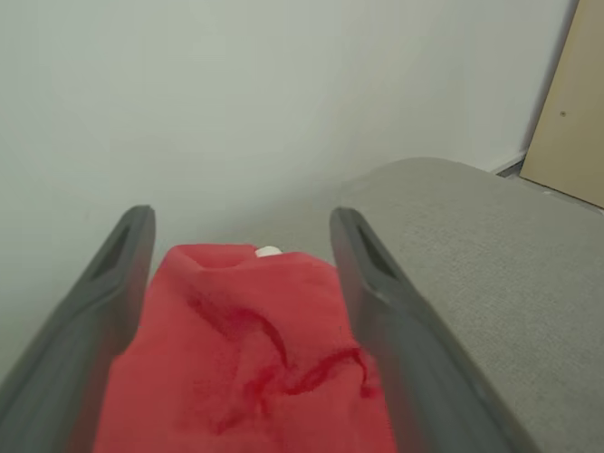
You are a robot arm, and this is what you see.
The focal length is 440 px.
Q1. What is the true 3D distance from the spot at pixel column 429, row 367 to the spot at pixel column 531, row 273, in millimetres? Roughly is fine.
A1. approx. 460 mm

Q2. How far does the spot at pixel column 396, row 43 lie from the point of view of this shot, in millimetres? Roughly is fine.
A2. approx. 780 mm

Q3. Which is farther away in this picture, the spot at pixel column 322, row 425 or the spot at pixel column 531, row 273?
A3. the spot at pixel column 531, row 273

